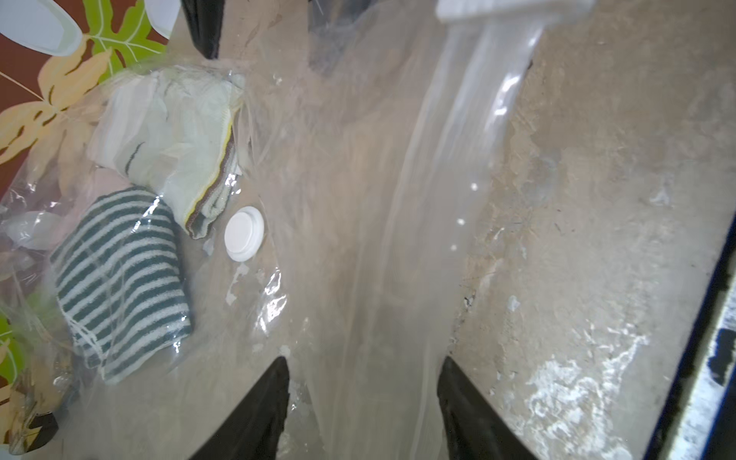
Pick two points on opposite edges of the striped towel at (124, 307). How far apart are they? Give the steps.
Actual size ≈ 19.5 cm
Edge pixels: (104, 195), (135, 369)
Size in pixels = √((135 - 104)² + (369 - 195)²) = 177 px
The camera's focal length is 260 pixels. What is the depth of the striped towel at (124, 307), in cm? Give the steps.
Depth = focal length · actual size / size in pixels = 260 · 19.5 / 177 = 28.6 cm
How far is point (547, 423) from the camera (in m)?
0.141
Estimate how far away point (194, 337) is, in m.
0.294
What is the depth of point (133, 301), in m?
0.279
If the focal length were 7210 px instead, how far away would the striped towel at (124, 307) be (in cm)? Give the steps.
Depth = focal length · actual size / size in pixels = 7210 · 19.5 / 177 = 794.3 cm
